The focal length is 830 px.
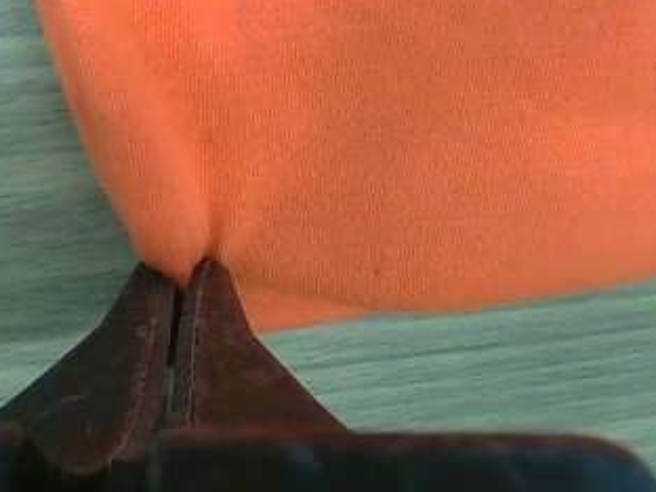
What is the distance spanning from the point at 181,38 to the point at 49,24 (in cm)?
1.9

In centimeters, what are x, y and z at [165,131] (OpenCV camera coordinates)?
(-2.5, -1.8, 12.4)

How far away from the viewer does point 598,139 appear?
14.6 centimetres

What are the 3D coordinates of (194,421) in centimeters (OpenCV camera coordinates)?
(-1.3, 1.7, 7.9)

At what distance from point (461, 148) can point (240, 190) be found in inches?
1.47

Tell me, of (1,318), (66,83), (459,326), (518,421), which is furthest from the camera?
(518,421)

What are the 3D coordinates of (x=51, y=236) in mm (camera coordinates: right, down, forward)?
(-48, -2, 139)

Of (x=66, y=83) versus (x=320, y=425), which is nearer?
(x=320, y=425)

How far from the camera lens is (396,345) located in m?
0.174

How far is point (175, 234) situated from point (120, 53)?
31 mm

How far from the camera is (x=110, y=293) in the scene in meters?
0.149

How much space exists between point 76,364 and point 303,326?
0.069 metres

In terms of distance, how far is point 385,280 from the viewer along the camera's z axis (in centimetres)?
15.1

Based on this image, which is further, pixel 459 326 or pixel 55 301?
pixel 459 326

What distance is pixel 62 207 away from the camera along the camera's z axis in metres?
0.136

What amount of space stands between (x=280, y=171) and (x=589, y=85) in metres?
0.053

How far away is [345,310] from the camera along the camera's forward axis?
0.512ft

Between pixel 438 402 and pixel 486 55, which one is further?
pixel 438 402

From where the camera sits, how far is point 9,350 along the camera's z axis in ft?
0.491

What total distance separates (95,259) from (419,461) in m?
0.119

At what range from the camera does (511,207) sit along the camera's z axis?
0.148 metres

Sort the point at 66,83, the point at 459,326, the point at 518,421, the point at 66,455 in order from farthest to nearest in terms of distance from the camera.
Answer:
the point at 518,421, the point at 459,326, the point at 66,83, the point at 66,455

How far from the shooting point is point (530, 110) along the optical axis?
5.50 inches
